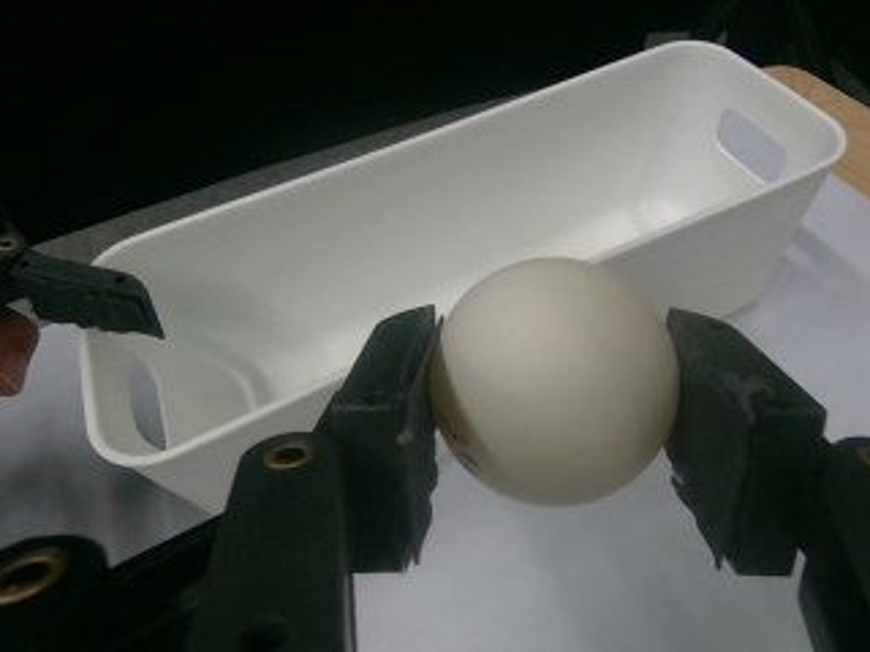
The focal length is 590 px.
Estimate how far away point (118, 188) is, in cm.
116.5
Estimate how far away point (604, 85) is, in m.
0.27
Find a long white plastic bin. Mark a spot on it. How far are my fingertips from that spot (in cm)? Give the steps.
Where the fingertips would meet: pixel (537, 360), depth ≈ 11.2 cm
Long white plastic bin: pixel (645, 169), depth ≈ 31.7 cm
Forward = object depth − fingertip depth = 31.7 − 11.2 = 20.5 cm
Right of the fingertips ≈ 7.4 cm
Down from the fingertips ≈ -9.0 cm
Distance = √(forward² + right² + down²) = √(20.5² + 7.4² + (-9.0)²) = 23.6 cm
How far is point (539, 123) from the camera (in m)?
0.26
